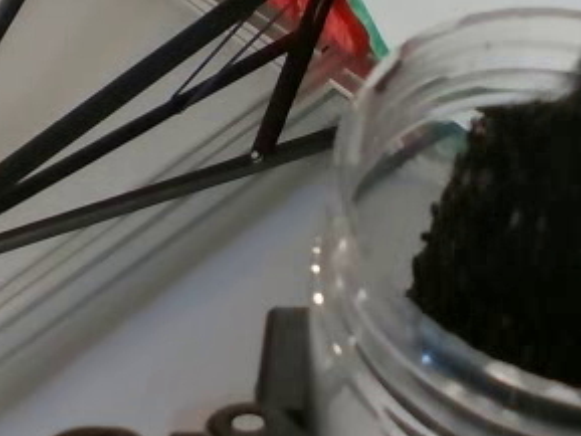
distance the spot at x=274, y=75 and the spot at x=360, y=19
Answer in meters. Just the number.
0.19

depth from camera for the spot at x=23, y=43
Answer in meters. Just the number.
1.76

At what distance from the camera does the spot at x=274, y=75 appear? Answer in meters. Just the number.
1.22

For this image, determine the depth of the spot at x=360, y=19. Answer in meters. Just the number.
1.05

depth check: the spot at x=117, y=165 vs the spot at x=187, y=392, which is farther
spot at x=117, y=165

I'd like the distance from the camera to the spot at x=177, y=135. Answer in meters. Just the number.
1.24

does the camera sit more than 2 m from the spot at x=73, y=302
no

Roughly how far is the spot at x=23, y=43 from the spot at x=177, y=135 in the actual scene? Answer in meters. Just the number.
0.62

